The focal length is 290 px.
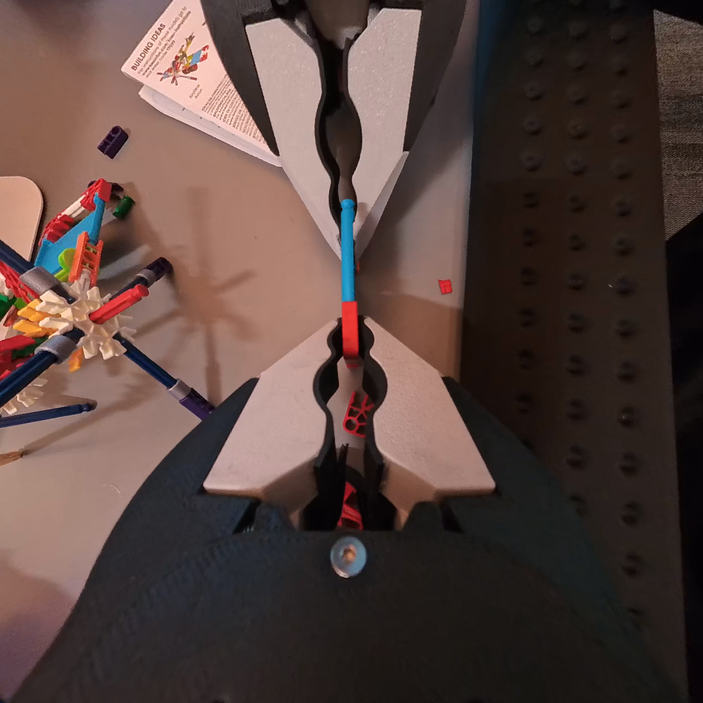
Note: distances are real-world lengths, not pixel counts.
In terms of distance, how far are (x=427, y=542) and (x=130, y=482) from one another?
0.688 feet

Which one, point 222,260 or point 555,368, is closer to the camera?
point 555,368

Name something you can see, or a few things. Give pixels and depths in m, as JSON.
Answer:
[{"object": "colourful rod-and-connector model", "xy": [76, 304], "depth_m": 0.136}, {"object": "red connector", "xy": [349, 334], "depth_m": 0.121}, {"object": "tan tabletop", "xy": [247, 247], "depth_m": 0.201}, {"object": "dark studded board", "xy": [570, 266], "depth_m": 0.152}, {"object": "light blue rod", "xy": [346, 255], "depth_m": 0.127}, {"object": "printed booklet", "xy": [182, 76], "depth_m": 0.207}]

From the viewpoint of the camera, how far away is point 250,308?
7.65 inches

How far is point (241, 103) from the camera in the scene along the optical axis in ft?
0.646

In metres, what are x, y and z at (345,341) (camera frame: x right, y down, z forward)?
(-0.002, -0.004, 0.121)

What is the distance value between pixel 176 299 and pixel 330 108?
172 millimetres

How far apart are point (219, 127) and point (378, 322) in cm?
18.7

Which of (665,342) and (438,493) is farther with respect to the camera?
(665,342)

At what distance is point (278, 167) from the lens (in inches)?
8.19

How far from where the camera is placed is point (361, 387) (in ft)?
0.582

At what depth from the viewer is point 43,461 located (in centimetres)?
19.5

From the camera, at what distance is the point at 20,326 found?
0.414 feet

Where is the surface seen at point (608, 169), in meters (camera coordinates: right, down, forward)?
(0.138, -0.098, 0.158)

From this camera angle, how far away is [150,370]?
0.516 ft

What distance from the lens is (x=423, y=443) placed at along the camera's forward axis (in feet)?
0.240

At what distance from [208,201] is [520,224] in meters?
0.203
